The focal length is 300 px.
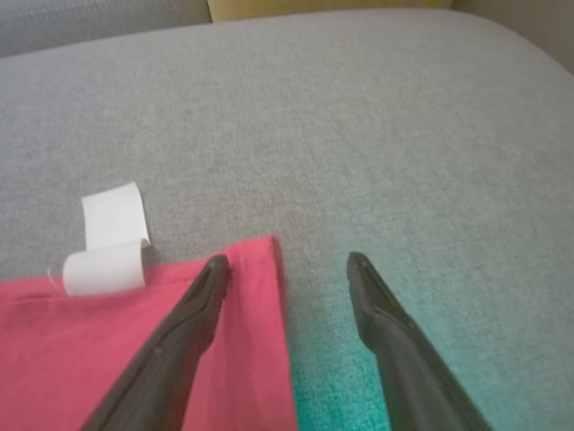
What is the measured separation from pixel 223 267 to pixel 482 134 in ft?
0.544

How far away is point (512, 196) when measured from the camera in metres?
0.149

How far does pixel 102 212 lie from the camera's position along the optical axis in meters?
0.130

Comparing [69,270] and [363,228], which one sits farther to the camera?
[363,228]

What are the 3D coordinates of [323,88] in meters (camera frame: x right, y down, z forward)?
(0.022, -0.078, 0.187)

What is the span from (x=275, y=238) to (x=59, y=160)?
0.389 ft

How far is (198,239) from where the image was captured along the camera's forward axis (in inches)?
4.95

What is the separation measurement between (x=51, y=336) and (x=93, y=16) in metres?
0.391

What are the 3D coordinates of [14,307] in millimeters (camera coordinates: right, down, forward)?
(-99, 33, 100)

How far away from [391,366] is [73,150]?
17.2 cm

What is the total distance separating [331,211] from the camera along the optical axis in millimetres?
137

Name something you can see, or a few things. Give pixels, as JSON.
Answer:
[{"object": "curled white label", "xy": [109, 245]}]

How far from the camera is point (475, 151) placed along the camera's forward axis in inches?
6.47

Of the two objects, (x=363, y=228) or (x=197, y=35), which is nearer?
(x=363, y=228)

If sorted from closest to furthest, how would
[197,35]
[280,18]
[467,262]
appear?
[467,262], [197,35], [280,18]

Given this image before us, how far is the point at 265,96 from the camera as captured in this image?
18.1cm

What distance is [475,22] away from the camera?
275 mm

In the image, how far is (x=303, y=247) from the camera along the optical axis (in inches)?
4.98
